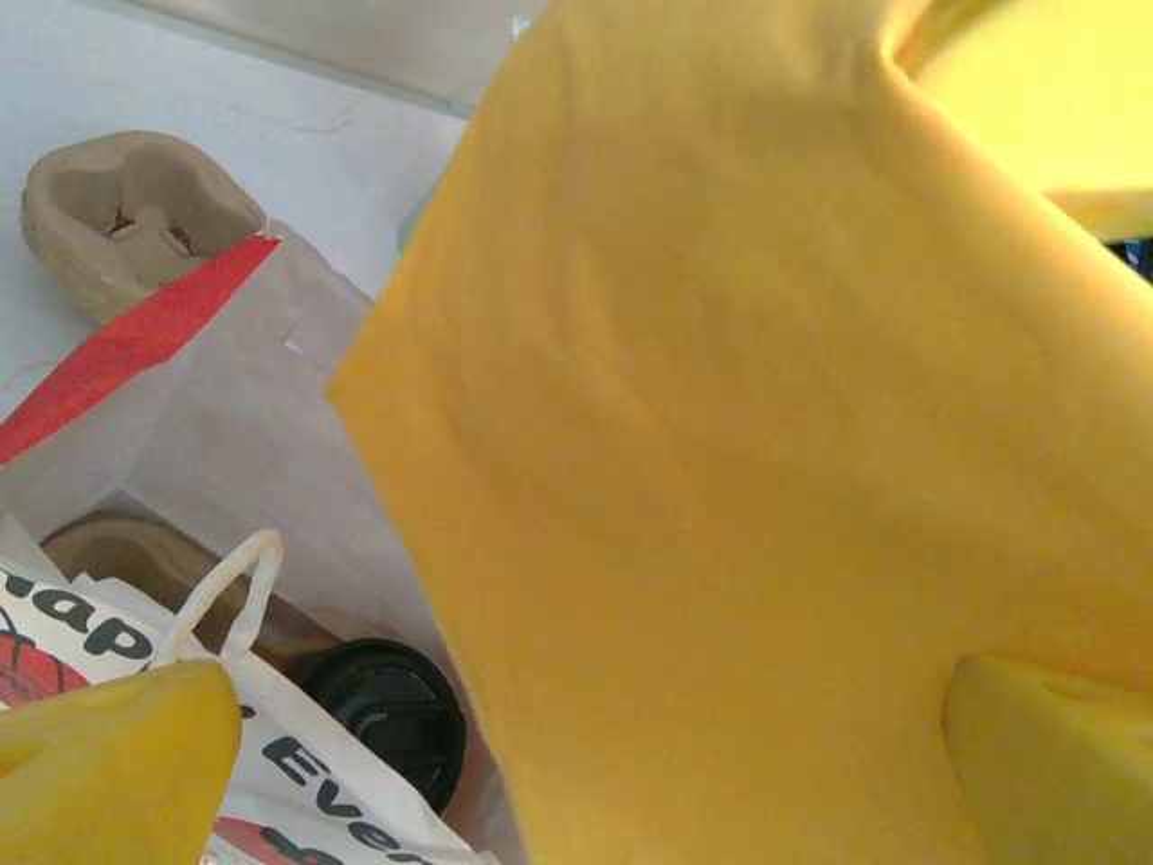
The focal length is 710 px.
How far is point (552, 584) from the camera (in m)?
0.126
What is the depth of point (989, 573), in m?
0.086
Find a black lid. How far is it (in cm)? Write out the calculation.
Pixel: (379, 685)
Opposite edges: (335, 647), (462, 763)
Size in pixels = √((462 − 335)² + (763 − 647)²) = 172 px
Real size ≈ 7.7 cm
Distance from the camera = focal length × real size / size in pixels = 710 × 7.7 / 172 = 31.8 cm
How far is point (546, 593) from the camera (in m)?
0.126
